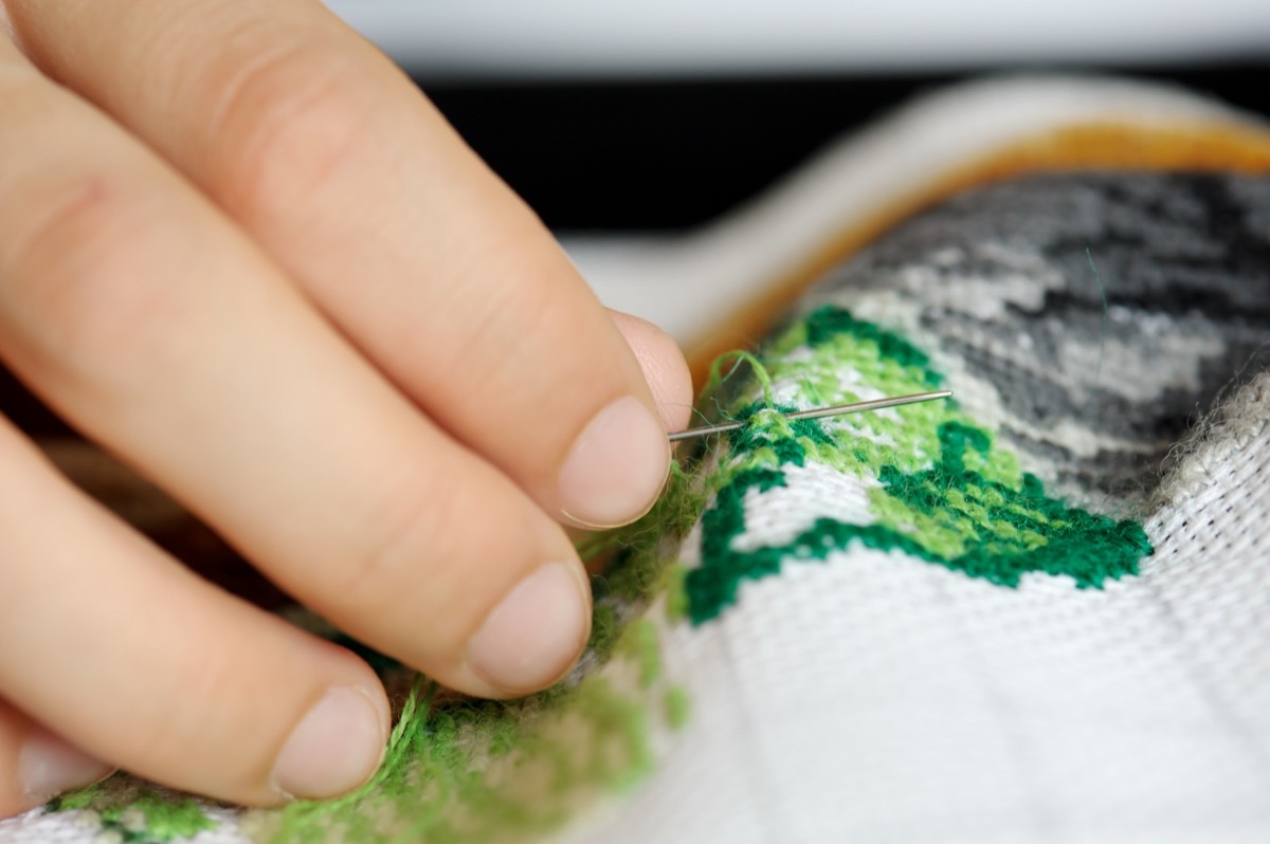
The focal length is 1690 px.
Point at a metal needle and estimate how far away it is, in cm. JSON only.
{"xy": [817, 413], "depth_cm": 14.7}
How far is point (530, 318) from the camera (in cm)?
13.6
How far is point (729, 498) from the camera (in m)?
0.140
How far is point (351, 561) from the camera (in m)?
0.132
